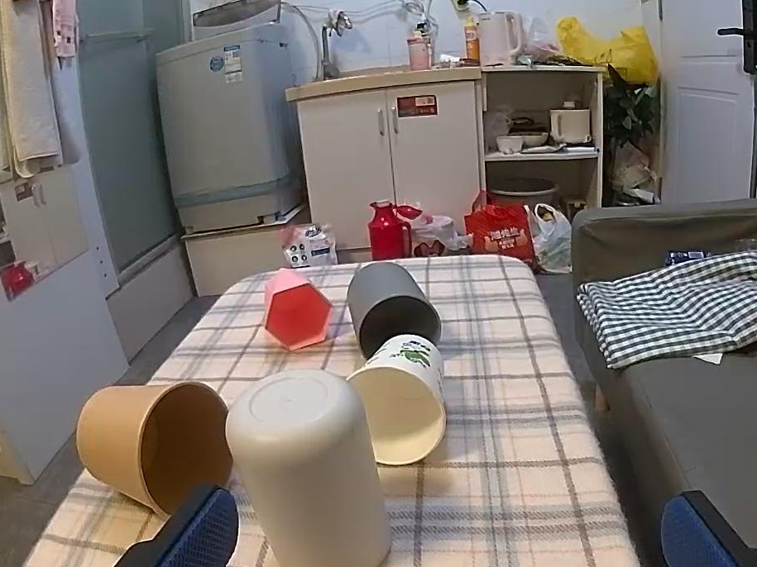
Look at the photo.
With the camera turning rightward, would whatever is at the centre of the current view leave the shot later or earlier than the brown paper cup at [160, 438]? Later.
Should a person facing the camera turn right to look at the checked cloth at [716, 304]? No.
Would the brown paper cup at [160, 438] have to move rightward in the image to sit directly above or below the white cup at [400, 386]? Yes.
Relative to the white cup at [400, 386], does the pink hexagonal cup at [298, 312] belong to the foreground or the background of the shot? The background.
